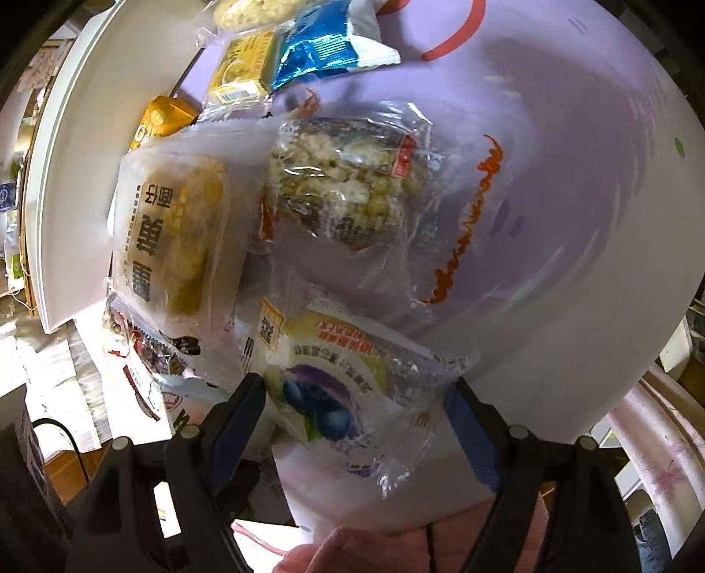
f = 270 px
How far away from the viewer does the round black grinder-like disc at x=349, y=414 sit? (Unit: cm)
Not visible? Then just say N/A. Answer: N/A
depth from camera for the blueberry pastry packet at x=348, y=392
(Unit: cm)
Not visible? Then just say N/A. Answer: 9.0 centimetres.
